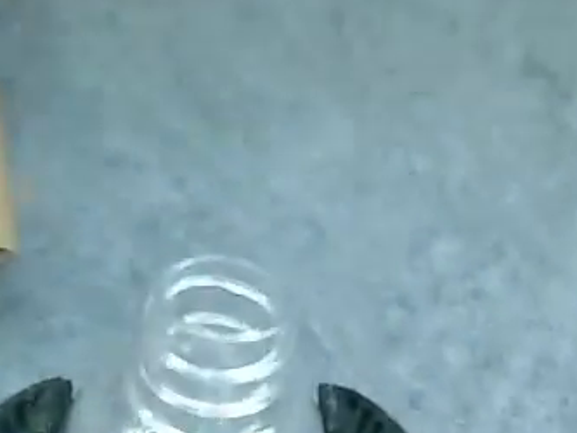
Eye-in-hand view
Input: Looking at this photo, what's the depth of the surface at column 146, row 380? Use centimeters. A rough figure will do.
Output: 26 centimeters.
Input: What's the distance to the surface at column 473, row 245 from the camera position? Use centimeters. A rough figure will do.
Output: 30 centimeters.
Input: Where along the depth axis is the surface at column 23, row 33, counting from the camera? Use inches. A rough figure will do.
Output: 11 inches.
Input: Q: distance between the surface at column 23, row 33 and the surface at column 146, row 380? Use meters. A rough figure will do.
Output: 0.13 meters.
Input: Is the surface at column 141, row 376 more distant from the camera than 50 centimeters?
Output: No.
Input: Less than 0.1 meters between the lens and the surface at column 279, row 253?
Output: No.
